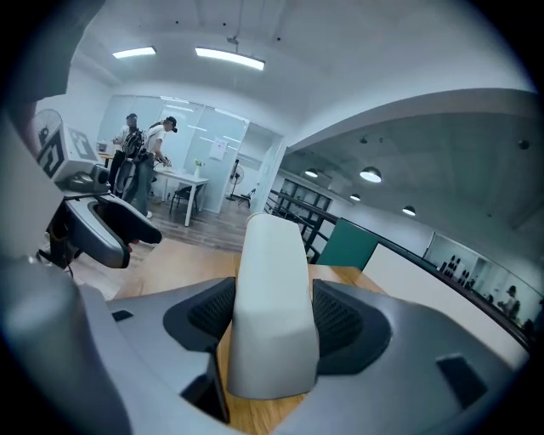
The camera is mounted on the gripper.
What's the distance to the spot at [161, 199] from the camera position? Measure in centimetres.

About 235 centimetres.

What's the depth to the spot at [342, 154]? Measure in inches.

About 154 inches.

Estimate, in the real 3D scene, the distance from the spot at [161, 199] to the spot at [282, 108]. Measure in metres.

About 3.54 metres.

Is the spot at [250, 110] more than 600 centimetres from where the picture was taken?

No.

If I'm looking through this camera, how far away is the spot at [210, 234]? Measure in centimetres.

About 195 centimetres.

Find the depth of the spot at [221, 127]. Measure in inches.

About 96 inches.

